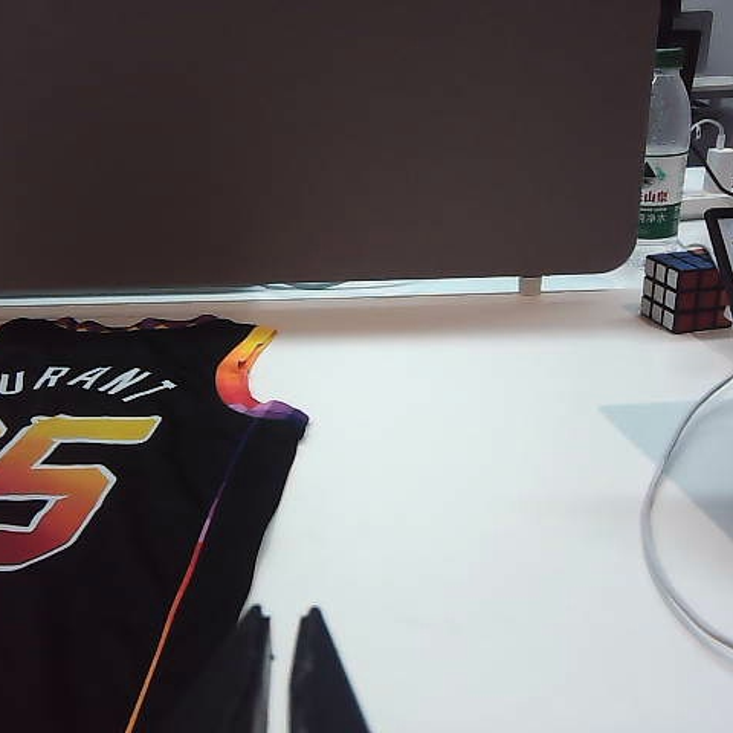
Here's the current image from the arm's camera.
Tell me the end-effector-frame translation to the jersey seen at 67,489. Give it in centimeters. 17.6 cm to the left; 21.3 cm down; 26.6 cm forward
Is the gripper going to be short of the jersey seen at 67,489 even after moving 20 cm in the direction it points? yep
